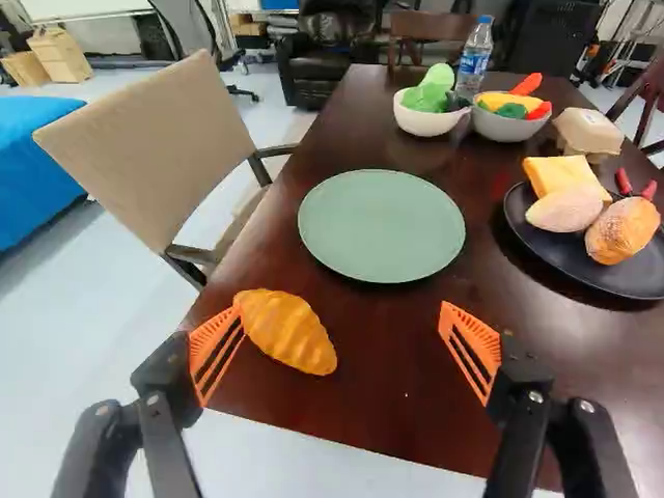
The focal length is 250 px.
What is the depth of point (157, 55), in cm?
350.2
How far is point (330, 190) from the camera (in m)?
0.44
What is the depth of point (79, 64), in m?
3.46
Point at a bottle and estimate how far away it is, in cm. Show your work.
Pixel: (478, 47)
Edge pixels: (463, 52), (488, 60)
Span in the image = √((488 − 463)² + (60 − 52)²) = 26 px
Actual span ≈ 6.2 cm
Distance from the camera = focal length × actual span / span in the image = 250 × 6.2 / 26 = 59.6 cm
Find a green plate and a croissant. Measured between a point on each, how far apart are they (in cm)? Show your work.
Green plate: pixel (379, 225), depth ≈ 39.4 cm
Croissant: pixel (280, 322), depth ≈ 25.2 cm
Offset in the image plane ≈ 16.9 cm
Depth offset = 39.4 − 25.2 = 14.2 cm
Straight-line distance = √(offset in the image plane² + depth offset²) = √(16.9² + 14.2²) = 22.1 cm
